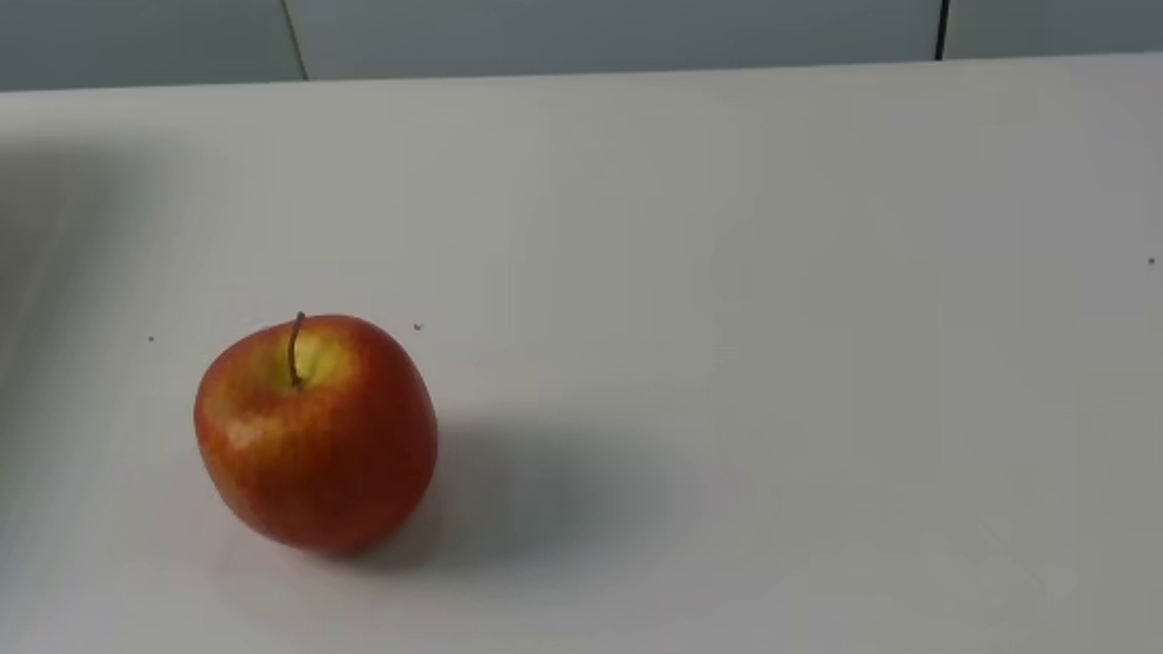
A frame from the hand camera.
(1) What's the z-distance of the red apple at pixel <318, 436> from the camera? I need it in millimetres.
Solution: It's 418 mm away.
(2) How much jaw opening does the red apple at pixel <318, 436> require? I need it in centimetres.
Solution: That'd be about 7.7 cm.
